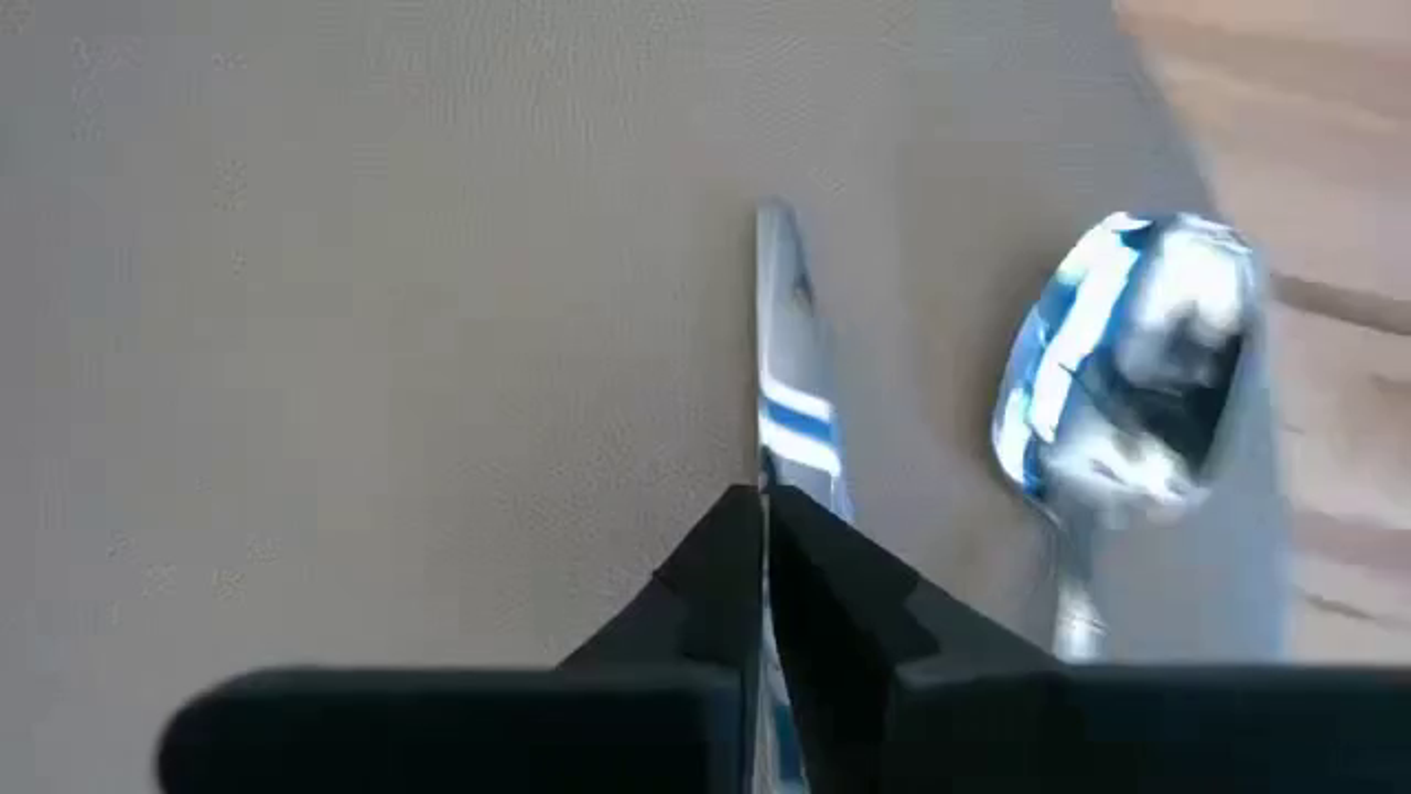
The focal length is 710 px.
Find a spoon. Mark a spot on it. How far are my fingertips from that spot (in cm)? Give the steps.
Where the fingertips would meet: pixel (774, 518), depth: about 10.9 cm
Spoon: pixel (1138, 327), depth: about 12.7 cm
Ahead = object depth - fingertip depth = 12.7 - 10.9 = 1.8 cm
Right of the fingertips: about 6.7 cm
Down from the fingertips: about -3.1 cm
Distance = sqrt(ahead^2 + right^2 + down^2) = sqrt(1.8^2 + 6.7^2 + (-3.1)^2) = 7.6 cm
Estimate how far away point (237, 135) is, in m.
0.141
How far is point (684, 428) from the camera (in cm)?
13.9
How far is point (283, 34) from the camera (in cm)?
14.1
